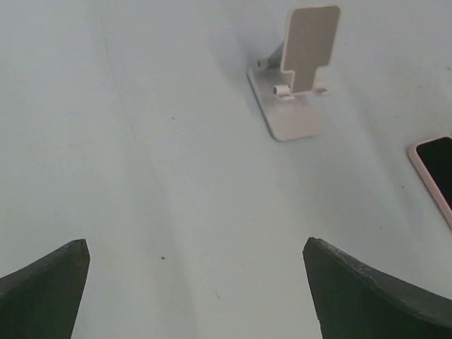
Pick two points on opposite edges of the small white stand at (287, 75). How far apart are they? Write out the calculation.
Actual size ≈ 14.3 cm
Edges: (277, 139), (299, 8)
Size in the image = √((299 − 277)² + (139 − 8)²) = 133 px
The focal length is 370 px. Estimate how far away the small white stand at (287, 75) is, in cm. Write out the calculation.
Distance from the camera = focal length × actual size / size in the image = 370 × 14.3 / 133 = 39.8 cm
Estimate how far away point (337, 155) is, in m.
0.459
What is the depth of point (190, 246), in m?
0.379
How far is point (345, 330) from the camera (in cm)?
10.7
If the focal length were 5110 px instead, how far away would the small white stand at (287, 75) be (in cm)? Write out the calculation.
Distance from the camera = focal length × actual size / size in the image = 5110 × 14.3 / 133 = 549.4 cm
